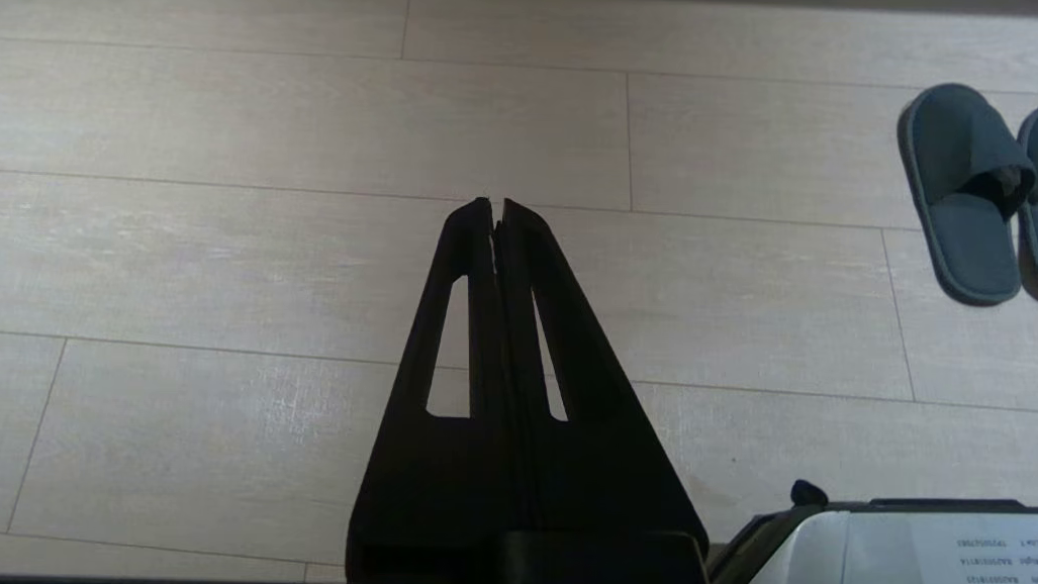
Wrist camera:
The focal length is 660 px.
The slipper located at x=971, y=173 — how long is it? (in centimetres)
It comes to about 26.0 cm.
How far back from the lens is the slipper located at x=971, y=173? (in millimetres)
Estimated at 707 mm.
